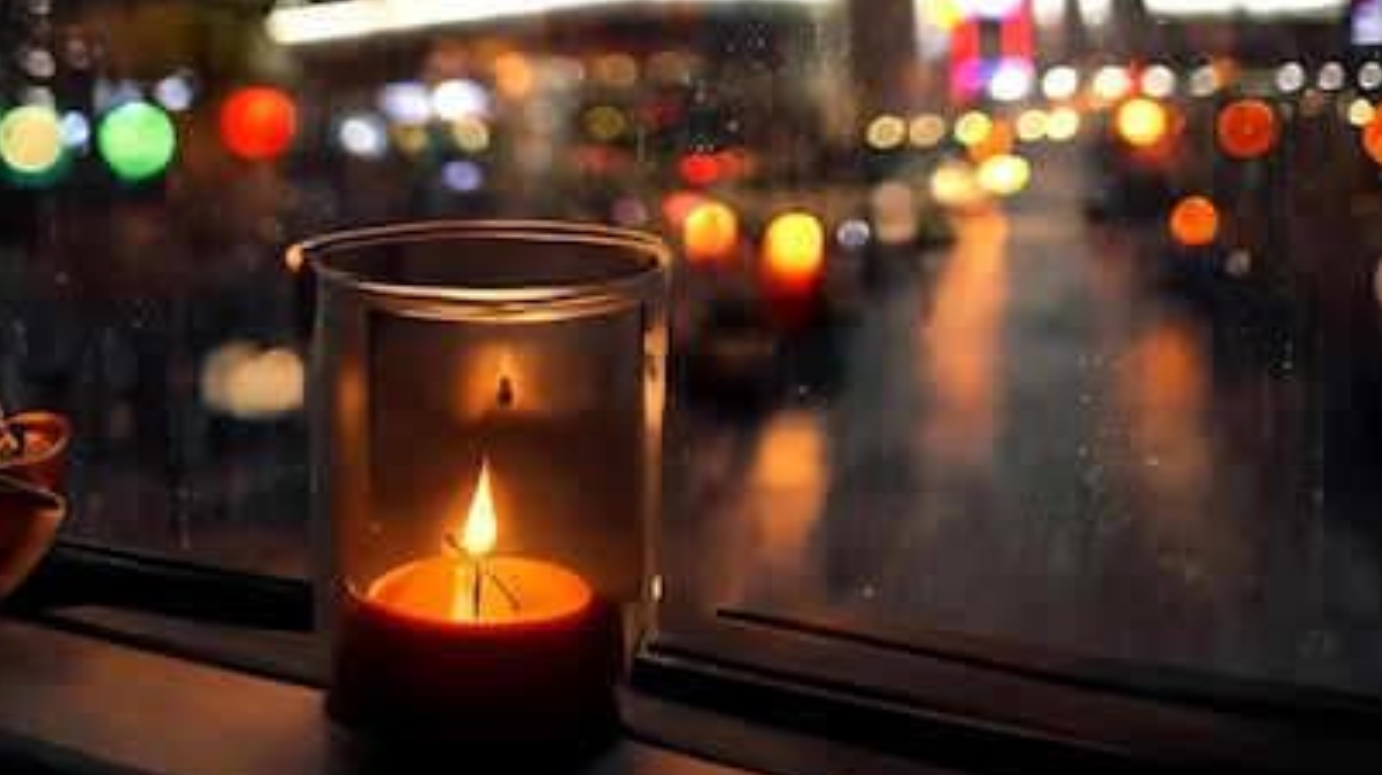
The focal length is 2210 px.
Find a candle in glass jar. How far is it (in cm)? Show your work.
Pixel: (480, 642)
Opposite edges: (342, 635), (622, 649)
Size in pixels = √((622 - 342)² + (649 - 635)²) = 280 px
Real size ≈ 5.9 cm
Depth = focal length · real size / size in pixels = 2210 · 5.9 / 280 = 46.6 cm
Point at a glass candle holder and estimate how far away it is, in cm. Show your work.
Pixel: (487, 477)
Opposite edges: (480, 745), (487, 222)
Size in pixels = √((487 - 480)² + (745 - 222)²) = 523 px
Real size ≈ 11.7 cm
Depth = focal length · real size / size in pixels = 2210 · 11.7 / 523 = 49.4 cm
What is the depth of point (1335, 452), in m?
0.470
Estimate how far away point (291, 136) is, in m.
0.582
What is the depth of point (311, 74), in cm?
57.9
